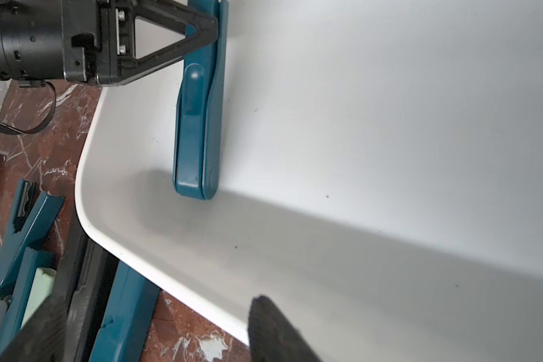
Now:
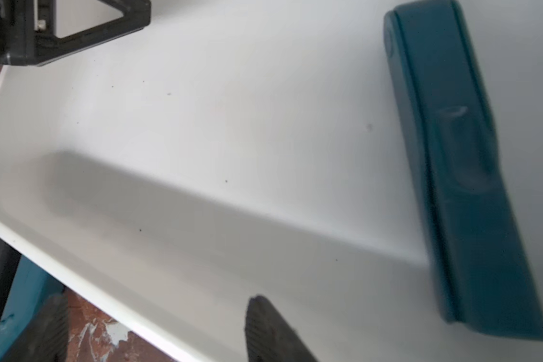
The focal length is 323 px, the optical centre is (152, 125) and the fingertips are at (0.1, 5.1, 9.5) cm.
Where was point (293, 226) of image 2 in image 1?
[411, 244]
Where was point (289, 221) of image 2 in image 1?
[406, 239]
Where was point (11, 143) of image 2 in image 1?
[109, 162]
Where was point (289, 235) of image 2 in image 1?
[406, 255]
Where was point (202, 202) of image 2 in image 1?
[300, 219]
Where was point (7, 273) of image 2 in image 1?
[105, 282]
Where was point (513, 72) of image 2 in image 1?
out of view
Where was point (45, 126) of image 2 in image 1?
[137, 146]
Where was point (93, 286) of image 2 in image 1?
[202, 299]
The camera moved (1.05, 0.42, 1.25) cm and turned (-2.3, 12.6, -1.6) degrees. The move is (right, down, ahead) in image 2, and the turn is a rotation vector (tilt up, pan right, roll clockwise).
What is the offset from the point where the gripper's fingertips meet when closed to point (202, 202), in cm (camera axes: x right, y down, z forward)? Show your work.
Match in image 1: (300, 219)
Lens distortion: small, but non-square pixels can throw off triangulation
Depth ~ 21.5 cm
Right of the camera ~ 3.3 cm
Down from the camera ~ 4.8 cm
From the fingertips = (right, down, depth) - fingertips = (3.3, 4.8, 21.5) - (0.1, 5.1, 9.5) = (3.2, -0.3, 12.0) cm
Would the fingertips close on that exact spot? no
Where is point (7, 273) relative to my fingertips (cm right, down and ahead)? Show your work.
Match in image 1: (105, 282)
Lens distortion: small
Corrected for the turn = (105, 282) rotated by (2.3, -12.6, 1.6) degrees = (26, 273)
Parallax in x = 26 - 7 = 19 px
Pixels from centre = 26 - 152 = -126 px
Depth = (focal length * move right - pixels from centre * move ahead) / parallax = (323 * 1.05 - (-126) * 1.25) / 19 = (339.15 - (-157.5)) / 19 = 496.65 / 19 = 26.1 cm
Right of the camera ~ -11.8 cm
Down from the camera ~ 11.2 cm
From the fingertips = (right, down, depth) - fingertips = (-11.8, 11.2, 26.1) - (0.1, 5.1, 9.5) = (-11.9, 6.1, 16.6) cm
Would the fingertips close on that exact spot? no
